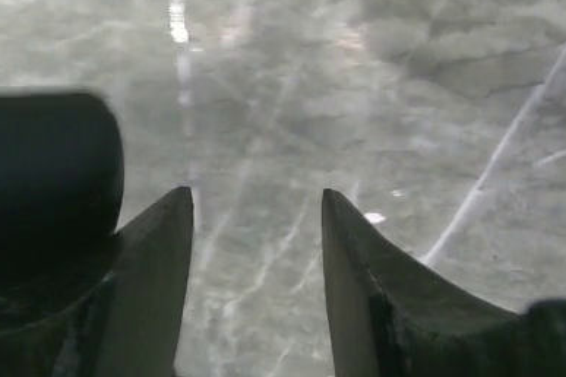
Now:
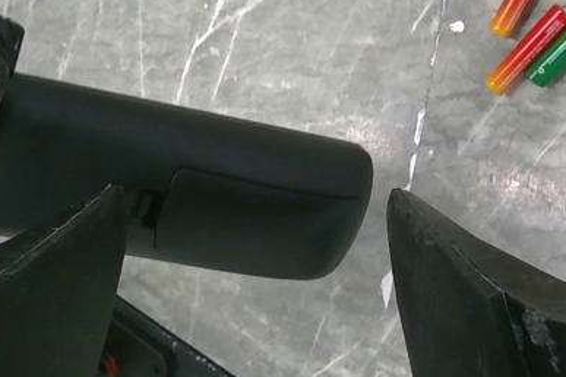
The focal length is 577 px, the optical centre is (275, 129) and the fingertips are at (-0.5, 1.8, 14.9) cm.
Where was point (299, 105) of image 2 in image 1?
[47, 22]
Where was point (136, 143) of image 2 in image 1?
out of view
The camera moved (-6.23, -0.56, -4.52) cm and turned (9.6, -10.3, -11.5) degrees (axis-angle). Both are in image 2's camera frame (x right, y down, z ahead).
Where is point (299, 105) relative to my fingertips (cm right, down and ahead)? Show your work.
Match in image 1: (47, 22)
Lens distortion: small
With the camera's turn undone = (47, 22) rotated by (-9.6, 10.3, 11.5) degrees = (177, 92)
Parallax in x = 177 - 299 = -122 px
Pixels from centre = 177 - 275 = -98 px
Depth = (focal length × move right - pixels from centre × move ahead) / parallax = (577 × (-6.23) - (-98) × (-4.52)) / (-122) = (-3594.71 - 442.96) / (-122) = -4037.67 / (-122) = 33.1 cm
Right of the camera = (x - centre x) × depth / focal length = (299 - 275) × 33.1 / 577 = 1.4 cm
Down from the camera = (y - centre y) × depth / focal length = (105 - 129) × 33.1 / 577 = -1.4 cm
From the fingertips = (right, down, depth) - fingertips = (1.4, -1.4, 33.1) - (-0.5, 1.8, 14.9) = (1.9, -3.2, 18.2) cm
If I closed now, would that point be between the fingertips? no
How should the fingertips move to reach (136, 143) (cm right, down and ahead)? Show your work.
Match in image 1: out of view, so can't triangulate
Depth ≈ 15.0 cm
Right of the camera = (x - centre x) × depth / focal length = (136 - 275) × 15.0 / 577 = -3.6 cm
Down from the camera = (y - centre y) × depth / focal length = (143 - 129) × 15.0 / 577 = 0.4 cm
From the fingertips = (right, down, depth) - fingertips = (-3.6, 0.4, 15.0) - (-0.5, 1.8, 14.9) = (-3.1, -1.4, 0.1) cm
If I closed now, would that point be between the fingertips? maybe
